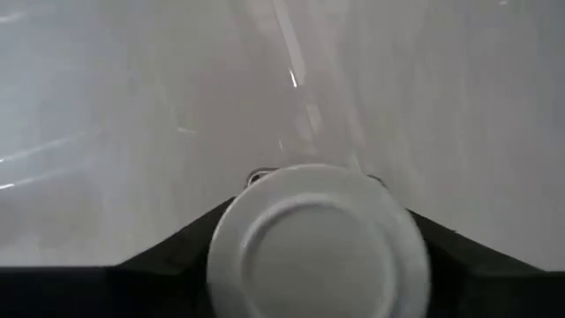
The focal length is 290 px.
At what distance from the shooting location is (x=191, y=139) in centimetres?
17.4

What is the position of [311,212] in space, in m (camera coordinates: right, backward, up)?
(0.007, -0.071, -0.013)

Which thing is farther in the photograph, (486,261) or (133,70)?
(133,70)

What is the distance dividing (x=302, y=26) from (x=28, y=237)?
21.4 centimetres

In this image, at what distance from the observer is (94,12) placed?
0.181 m

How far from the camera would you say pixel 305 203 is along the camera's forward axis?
71 mm

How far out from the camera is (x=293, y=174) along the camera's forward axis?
0.073 meters

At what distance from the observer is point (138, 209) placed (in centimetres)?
17.3

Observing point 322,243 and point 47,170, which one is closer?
point 322,243

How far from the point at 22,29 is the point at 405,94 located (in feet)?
0.806

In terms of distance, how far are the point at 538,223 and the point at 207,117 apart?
0.202 m

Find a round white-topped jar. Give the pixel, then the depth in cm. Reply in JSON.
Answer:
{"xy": [318, 243], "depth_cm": 7.0}

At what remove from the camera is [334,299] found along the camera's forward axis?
68 millimetres

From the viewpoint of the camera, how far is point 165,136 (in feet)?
0.573

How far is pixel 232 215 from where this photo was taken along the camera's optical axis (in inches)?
2.81

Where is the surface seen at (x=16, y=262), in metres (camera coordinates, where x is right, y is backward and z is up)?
(-0.166, -0.176, -0.063)

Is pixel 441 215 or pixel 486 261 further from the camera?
pixel 441 215

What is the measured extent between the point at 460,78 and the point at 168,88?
0.176m
